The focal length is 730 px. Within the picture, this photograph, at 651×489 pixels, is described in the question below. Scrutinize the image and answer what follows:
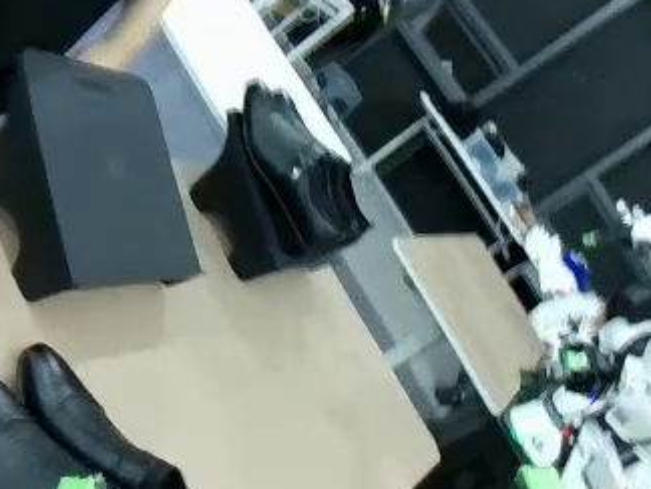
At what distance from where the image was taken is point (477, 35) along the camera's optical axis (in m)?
4.694

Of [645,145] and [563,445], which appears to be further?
[645,145]

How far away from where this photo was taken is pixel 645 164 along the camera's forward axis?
4.233 m

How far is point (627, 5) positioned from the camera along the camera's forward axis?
4191 millimetres

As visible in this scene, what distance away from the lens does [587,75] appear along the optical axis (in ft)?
14.364

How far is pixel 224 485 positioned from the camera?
72.2 centimetres

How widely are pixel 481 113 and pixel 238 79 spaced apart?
3528mm

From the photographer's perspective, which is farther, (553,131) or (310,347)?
(553,131)

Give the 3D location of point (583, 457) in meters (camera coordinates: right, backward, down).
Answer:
(0.881, -2.297, 0.714)

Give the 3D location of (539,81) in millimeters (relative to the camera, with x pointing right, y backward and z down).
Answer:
(1388, -4534, -1067)

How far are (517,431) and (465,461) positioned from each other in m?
0.190

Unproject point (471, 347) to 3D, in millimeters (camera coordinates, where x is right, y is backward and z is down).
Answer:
(419, -2049, 291)

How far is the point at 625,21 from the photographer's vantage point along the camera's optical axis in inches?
166.26

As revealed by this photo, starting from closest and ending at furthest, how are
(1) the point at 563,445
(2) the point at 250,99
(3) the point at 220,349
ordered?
(3) the point at 220,349 < (2) the point at 250,99 < (1) the point at 563,445

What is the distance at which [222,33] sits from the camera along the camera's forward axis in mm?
1581

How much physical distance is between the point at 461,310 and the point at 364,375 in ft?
3.579

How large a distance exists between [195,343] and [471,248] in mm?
1975

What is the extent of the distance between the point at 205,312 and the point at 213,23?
2.982 feet

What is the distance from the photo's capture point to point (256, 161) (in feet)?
3.289

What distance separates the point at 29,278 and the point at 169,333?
195 mm

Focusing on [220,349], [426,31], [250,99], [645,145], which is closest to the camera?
[220,349]

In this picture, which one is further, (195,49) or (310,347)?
(195,49)

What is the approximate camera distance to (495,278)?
2713 mm
